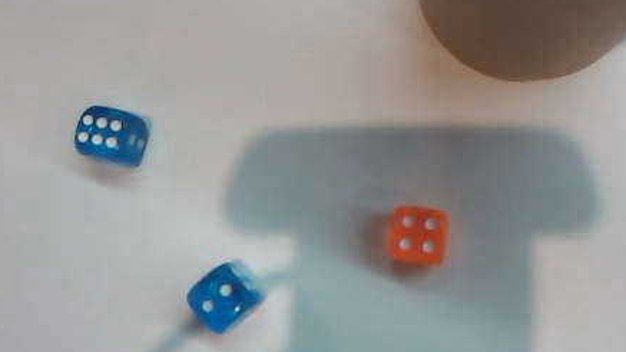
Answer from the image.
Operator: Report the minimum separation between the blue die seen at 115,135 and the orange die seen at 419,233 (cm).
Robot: 5.8 centimeters
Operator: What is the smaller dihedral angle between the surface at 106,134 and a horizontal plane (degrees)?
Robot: 5 degrees
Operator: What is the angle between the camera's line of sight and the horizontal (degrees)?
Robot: 77 degrees
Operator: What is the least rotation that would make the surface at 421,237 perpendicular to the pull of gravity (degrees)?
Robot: 4 degrees
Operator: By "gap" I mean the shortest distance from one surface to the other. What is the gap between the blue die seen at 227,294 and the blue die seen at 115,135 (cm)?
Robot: 3.1 centimeters
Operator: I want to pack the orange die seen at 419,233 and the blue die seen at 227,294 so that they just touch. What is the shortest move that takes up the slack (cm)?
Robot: 2.8 centimeters
